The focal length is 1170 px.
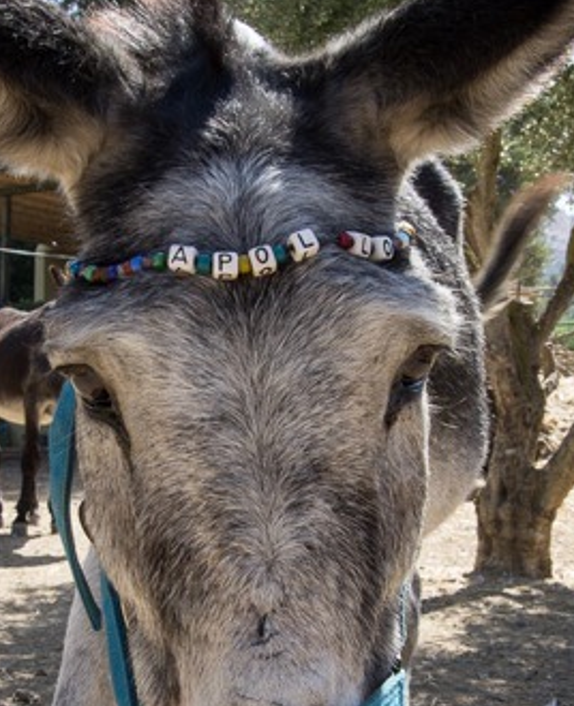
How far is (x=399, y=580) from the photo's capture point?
2.04m

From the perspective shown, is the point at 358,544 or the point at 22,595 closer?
the point at 358,544

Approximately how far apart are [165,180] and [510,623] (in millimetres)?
6024

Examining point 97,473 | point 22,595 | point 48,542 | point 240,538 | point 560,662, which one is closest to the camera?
point 240,538

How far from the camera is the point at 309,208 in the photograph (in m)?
2.08

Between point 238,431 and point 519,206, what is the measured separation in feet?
16.0

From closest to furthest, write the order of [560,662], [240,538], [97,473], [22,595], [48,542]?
[240,538], [97,473], [560,662], [22,595], [48,542]

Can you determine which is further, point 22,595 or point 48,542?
point 48,542

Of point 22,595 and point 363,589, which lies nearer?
point 363,589

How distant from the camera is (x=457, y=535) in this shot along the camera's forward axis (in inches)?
454

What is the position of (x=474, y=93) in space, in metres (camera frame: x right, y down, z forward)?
(0.39, -0.53, 2.45)

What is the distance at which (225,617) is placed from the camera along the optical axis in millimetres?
1719

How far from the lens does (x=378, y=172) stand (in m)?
2.36

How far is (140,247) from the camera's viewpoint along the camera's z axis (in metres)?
2.06

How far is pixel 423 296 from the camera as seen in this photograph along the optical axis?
2.05 metres

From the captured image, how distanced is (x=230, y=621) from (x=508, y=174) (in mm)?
21795

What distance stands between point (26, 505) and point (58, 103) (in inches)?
394

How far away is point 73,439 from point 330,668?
134 centimetres

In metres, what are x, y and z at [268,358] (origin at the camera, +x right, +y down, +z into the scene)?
(-0.03, 0.01, 1.86)

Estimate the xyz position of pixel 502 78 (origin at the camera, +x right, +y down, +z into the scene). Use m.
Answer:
(0.44, -0.56, 2.44)

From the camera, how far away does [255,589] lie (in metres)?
1.70

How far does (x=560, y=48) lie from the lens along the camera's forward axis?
7.96 feet

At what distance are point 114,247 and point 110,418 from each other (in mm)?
317
